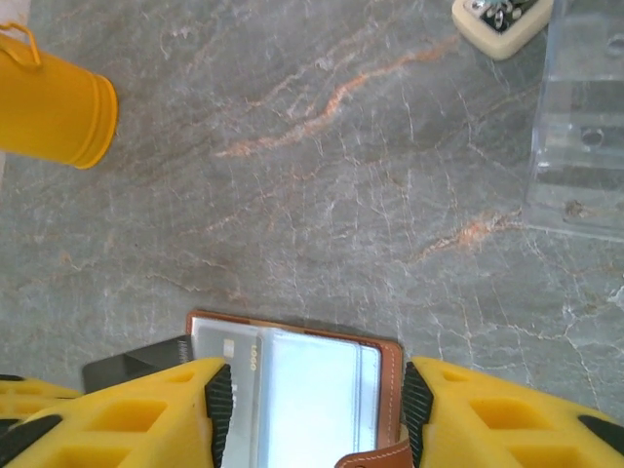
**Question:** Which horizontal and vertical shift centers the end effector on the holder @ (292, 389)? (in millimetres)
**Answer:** 14 millimetres to the left, 107 millimetres down

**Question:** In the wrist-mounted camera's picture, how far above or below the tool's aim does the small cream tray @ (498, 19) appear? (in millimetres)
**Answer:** 84 millimetres up

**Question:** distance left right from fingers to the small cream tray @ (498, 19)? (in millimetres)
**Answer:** 86 millimetres to the right

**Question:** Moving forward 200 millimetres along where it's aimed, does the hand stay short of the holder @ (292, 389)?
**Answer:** No

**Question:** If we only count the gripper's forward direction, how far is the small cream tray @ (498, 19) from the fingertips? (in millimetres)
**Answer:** 135 millimetres

